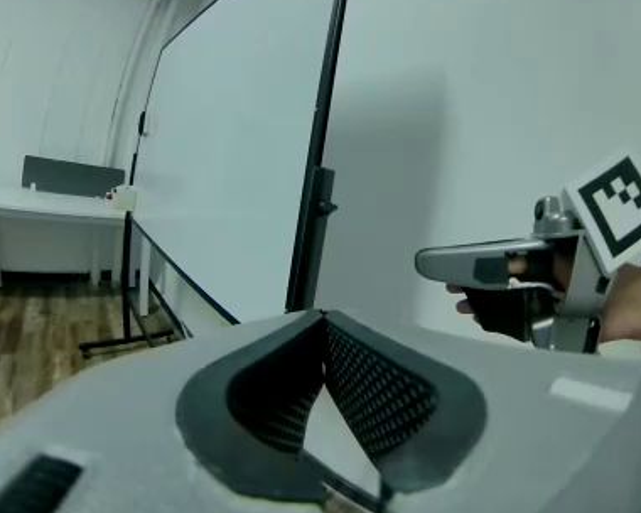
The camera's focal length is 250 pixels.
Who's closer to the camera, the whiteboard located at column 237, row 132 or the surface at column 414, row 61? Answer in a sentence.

The closer one is the whiteboard located at column 237, row 132.

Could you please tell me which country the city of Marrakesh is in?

It is in Morocco.

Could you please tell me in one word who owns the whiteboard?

Unknown

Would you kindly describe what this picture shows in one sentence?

A dark gripper is seen up close above a pale surface, with a hand holding another gripper device with a black-and-white marker on the right, and a whiteboard on a stand and a desk in the background.

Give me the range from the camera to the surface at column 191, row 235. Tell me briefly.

Around 624 mm.

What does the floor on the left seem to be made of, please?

The floor seems to be made of wood or a wood-look material.

